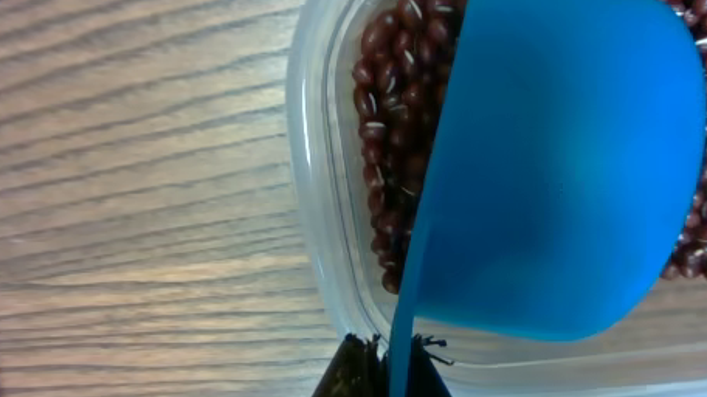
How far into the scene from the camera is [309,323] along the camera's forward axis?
194 mm

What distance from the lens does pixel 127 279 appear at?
0.642ft

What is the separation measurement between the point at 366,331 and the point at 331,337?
0.01 metres

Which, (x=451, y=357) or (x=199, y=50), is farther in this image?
(x=451, y=357)

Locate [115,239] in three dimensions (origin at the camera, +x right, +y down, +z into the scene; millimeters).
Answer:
(-87, 15, 191)

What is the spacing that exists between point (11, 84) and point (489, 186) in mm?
166

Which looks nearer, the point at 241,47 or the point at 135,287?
the point at 241,47

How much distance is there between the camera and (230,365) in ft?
0.66

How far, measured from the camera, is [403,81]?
0.14 m

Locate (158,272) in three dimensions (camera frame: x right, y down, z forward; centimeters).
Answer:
(-7.2, 2.7, 19.4)

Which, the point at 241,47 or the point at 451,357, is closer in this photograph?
the point at 241,47

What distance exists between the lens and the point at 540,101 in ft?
0.34

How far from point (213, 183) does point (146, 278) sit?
0.152 feet

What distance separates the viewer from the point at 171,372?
0.21 meters

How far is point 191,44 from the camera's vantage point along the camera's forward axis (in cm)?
16.9

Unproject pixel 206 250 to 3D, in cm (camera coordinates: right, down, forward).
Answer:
(-5.3, 1.9, 19.0)

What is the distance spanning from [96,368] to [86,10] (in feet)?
0.44

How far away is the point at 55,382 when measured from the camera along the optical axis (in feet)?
0.69

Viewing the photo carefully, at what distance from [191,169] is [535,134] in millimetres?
122

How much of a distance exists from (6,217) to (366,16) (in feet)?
0.49

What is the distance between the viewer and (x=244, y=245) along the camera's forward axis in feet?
0.62
